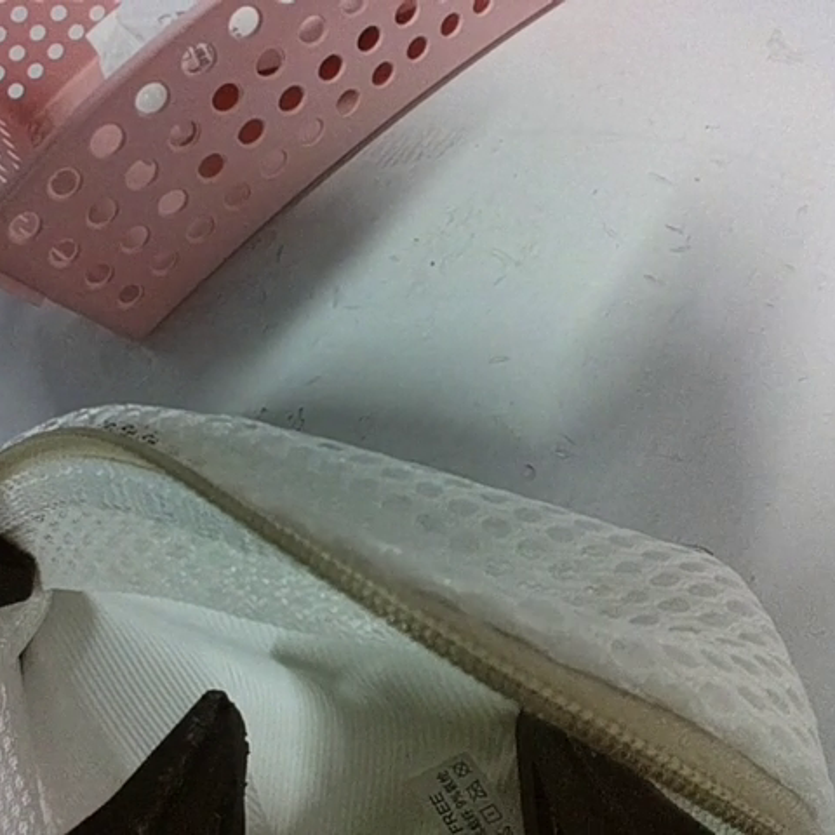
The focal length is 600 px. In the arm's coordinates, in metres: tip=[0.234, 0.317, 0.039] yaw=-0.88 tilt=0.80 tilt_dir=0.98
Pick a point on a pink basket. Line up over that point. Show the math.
Pink basket: pixel (133, 178)
Going straight down, the gripper lands at: (431, 686)
Error right in the picture ≈ -0.064 m
Error up in the picture ≈ 0.123 m
Picture right, in the arm's axes = (cos(yaw), sin(yaw)) = (cos(-0.88), sin(-0.88)) = (0.637, -0.771)
Picture up, in the arm's axes = (-sin(yaw), cos(yaw)) = (0.771, 0.637)
Move = error right × picture right + error up × picture up = -0.064 × (0.637, -0.771) + 0.123 × (0.771, 0.637) = (0.054, 0.128) m
New position = tip + move = (0.234, 0.317) + (0.054, 0.128) = (0.288, 0.445) m
Length of the move = √(0.054² + 0.128²) = 0.139 m
Lined up to begin with (within 0.02 m)? 0.139 ≥ 0.02, so no
